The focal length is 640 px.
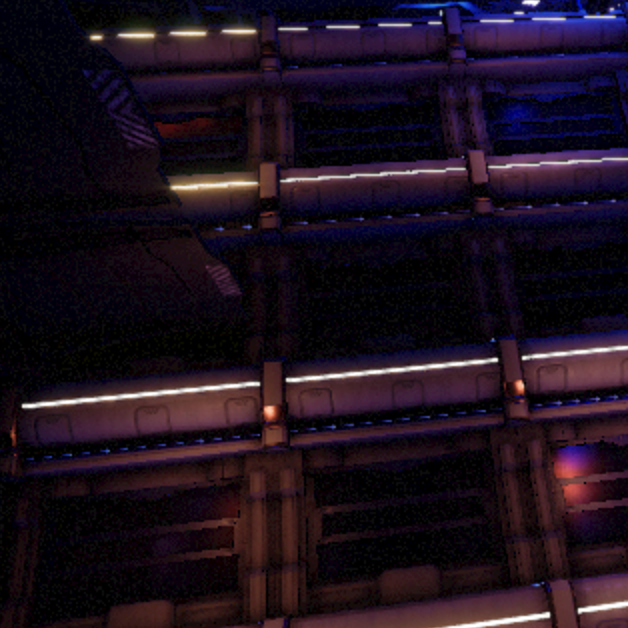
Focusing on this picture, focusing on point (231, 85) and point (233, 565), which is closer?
point (233, 565)

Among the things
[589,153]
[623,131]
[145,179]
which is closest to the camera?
[145,179]

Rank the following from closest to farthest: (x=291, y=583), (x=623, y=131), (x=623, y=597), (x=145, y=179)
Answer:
(x=145, y=179), (x=623, y=597), (x=291, y=583), (x=623, y=131)

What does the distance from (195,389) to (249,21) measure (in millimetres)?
8153

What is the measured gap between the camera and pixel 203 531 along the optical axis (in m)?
13.7

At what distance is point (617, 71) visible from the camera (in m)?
16.0

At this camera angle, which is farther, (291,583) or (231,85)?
(231,85)

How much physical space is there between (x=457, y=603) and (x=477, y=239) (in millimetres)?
7718

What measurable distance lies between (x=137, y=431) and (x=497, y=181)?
9301 mm

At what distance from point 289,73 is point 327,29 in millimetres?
1557

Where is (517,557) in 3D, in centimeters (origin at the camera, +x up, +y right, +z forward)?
(-466, 396, 1218)

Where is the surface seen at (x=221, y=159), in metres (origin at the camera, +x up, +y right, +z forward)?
(4.00, -2.23, 16.81)

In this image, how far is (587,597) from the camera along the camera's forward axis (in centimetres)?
1121

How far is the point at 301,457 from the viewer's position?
1348cm

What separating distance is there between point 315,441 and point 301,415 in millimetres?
582

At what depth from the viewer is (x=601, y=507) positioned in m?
12.7

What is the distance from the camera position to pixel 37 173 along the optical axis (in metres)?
8.45

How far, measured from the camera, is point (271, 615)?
41.2 ft

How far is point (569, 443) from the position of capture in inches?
520

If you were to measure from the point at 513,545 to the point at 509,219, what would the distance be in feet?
23.2

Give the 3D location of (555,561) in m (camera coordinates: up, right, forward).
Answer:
(-4.74, 4.68, 12.03)

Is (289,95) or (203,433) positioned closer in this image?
(203,433)

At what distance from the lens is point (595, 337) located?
12.8m
